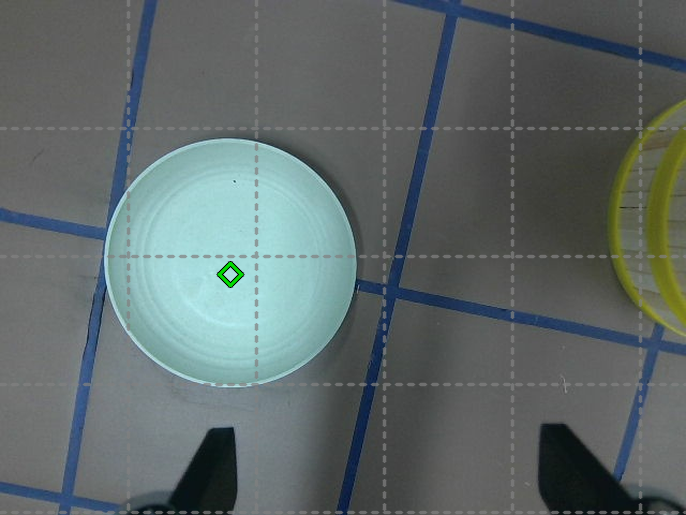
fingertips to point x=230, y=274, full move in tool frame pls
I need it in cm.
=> 11.1 cm left, 1.7 cm up, 26.8 cm forward.
